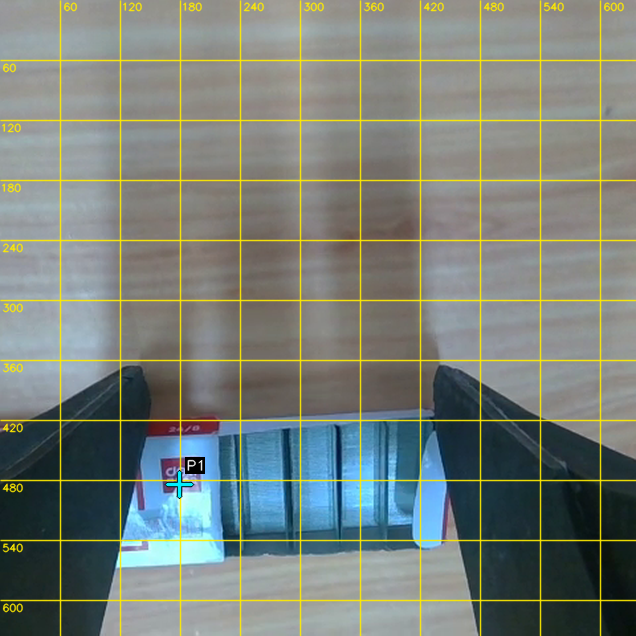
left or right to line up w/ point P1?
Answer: left
